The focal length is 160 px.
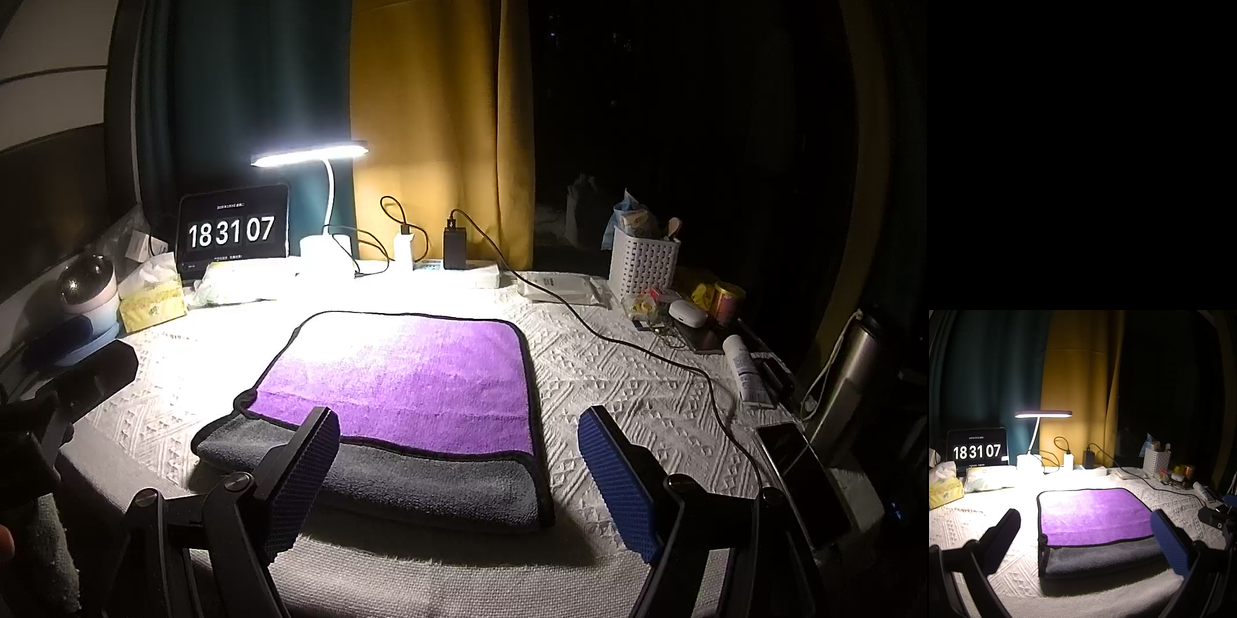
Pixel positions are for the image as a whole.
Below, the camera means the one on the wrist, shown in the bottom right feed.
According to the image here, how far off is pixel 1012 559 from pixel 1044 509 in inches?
6.69

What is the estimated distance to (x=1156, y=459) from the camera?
0.644 m

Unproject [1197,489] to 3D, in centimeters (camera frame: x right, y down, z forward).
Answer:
(45.7, 10.2, 50.9)

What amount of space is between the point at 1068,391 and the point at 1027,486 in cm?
37.2

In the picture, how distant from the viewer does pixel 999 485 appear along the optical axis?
43.5cm

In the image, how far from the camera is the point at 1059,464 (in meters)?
0.622

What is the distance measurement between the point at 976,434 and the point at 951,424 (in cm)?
14.8

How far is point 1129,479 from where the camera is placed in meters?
0.628

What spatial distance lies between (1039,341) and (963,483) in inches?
23.40

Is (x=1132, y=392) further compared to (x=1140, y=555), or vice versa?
(x=1132, y=392)

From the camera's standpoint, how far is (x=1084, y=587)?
0.190m

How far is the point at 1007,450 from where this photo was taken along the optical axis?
1.818 ft

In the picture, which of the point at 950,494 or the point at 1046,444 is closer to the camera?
the point at 950,494

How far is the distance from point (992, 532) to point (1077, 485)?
0.470 m

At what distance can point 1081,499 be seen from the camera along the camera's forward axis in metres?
0.448

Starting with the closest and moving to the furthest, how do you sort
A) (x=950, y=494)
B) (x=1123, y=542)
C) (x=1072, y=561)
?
(x=1072, y=561) < (x=1123, y=542) < (x=950, y=494)

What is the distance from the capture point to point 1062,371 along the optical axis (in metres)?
0.519

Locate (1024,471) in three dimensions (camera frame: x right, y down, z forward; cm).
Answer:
(-21.1, 2.4, 55.0)

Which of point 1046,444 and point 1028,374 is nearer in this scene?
point 1028,374

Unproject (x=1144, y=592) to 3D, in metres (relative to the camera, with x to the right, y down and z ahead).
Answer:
(0.097, 0.201, 0.176)

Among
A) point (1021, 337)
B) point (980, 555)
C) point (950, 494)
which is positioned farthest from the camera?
point (1021, 337)

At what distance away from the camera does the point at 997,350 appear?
44.1 cm

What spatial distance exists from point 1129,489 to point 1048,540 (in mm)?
353
